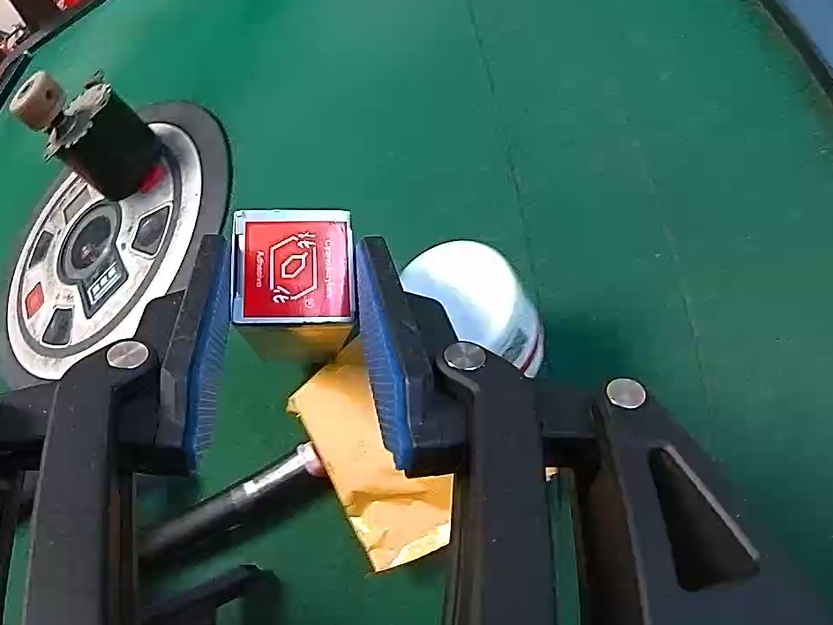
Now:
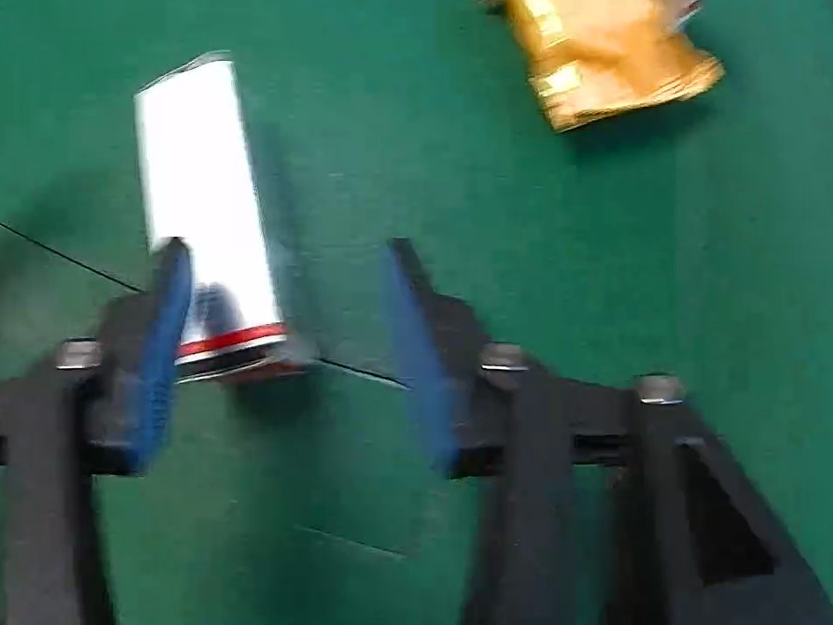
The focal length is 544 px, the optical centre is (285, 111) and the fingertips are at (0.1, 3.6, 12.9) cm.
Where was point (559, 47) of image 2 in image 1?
[355, 494]
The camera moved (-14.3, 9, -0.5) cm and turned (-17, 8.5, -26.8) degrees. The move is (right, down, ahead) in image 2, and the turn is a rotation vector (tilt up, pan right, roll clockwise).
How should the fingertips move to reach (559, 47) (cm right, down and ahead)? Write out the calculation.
Same point in image 1: (355, 494)
Lens distortion: too large to triangulate
Depth by eye: about 16.5 cm
Right of the camera: about 9.2 cm
Down from the camera: about -2.2 cm
From the fingertips = (right, down, depth) - fingertips = (9.2, -2.2, 16.5) - (0.1, 3.6, 12.9) = (9.1, -5.8, 3.6) cm
Between the fingers? no
